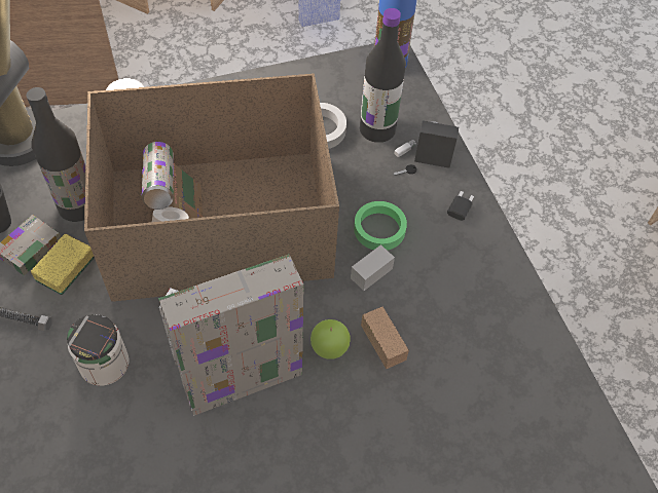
<question>What distance is there between the bottle located at (x=58, y=158) and the block located at (x=372, y=267)? I need it in feet. A rough figure will do.</question>
<answer>roughly 2 ft</answer>
<question>For this photo, is the bottle located at (x=58, y=158) or point (x=367, y=195) closer to the camera?</question>
<answer>the bottle located at (x=58, y=158)</answer>
<question>Is the block located at (x=372, y=267) more distant from the camera than 3 ft?</question>
<answer>yes</answer>
